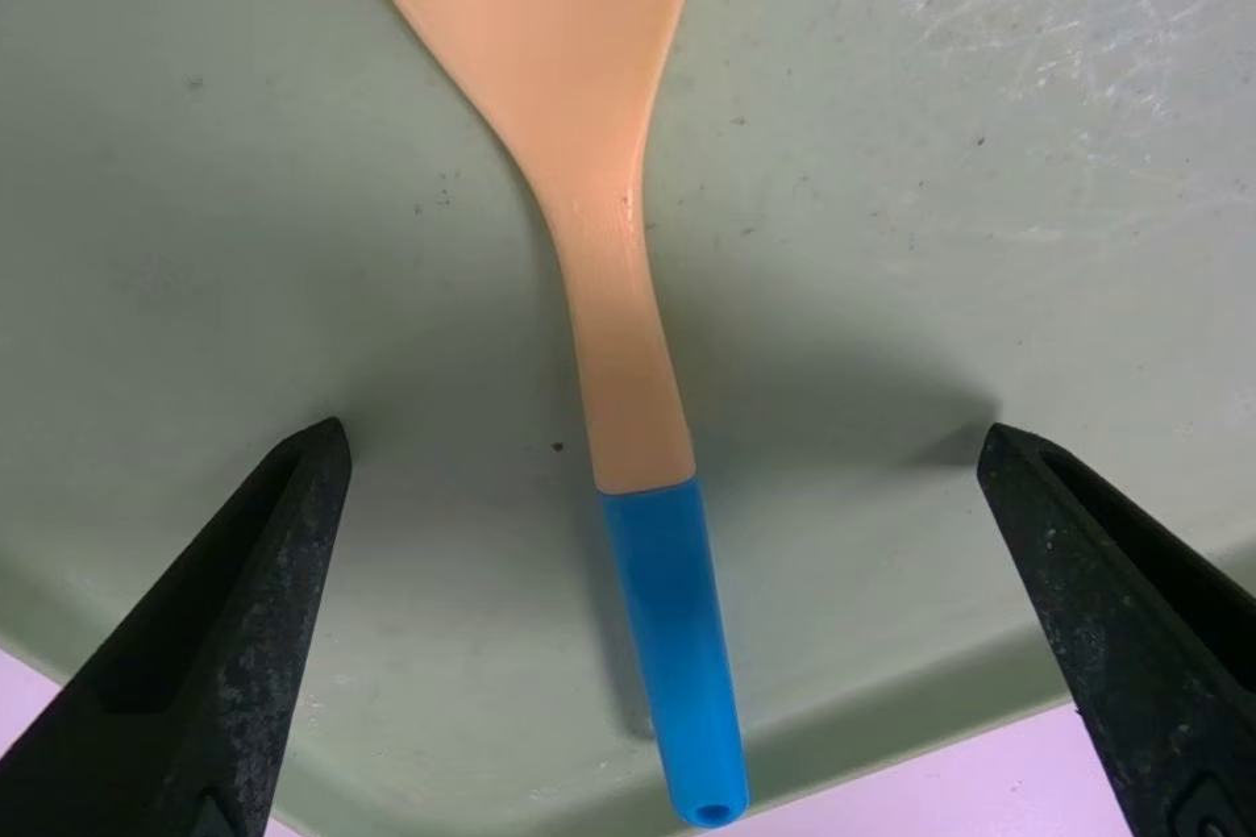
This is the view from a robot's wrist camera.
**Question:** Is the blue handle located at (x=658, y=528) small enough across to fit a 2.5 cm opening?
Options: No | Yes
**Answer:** Yes

